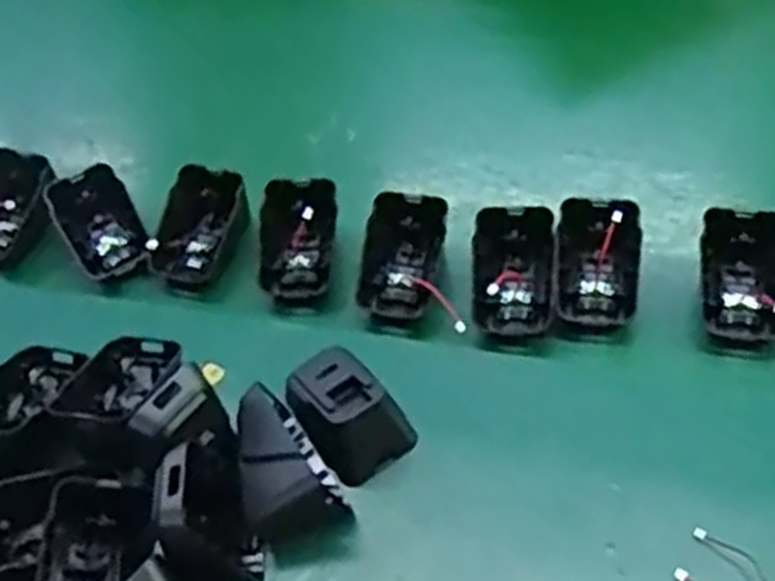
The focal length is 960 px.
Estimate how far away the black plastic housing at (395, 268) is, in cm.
53.1
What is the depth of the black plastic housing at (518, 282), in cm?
51.9
